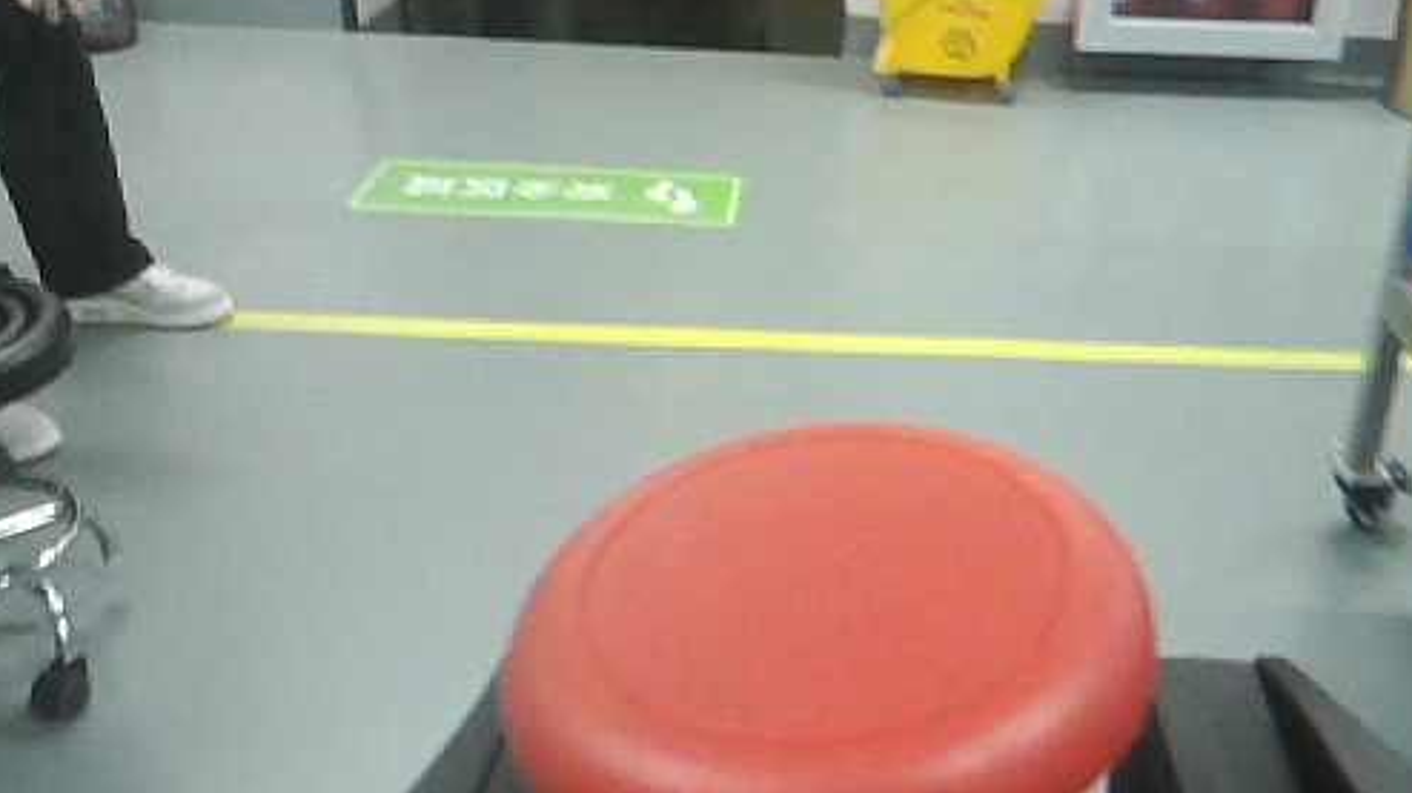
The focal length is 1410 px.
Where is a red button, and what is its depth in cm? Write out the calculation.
Position in the image: (834, 657)
Edge pixels: (508, 661), (1152, 661)
Size in the image = 1152 - 508 = 644 px
Physical size: about 3.8 cm
Distance = focal length * physical size / size in the image = 1410 * 3.8 / 644 = 8.3 cm
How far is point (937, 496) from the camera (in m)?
0.093
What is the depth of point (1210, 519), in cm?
202.9
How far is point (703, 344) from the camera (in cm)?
240.9
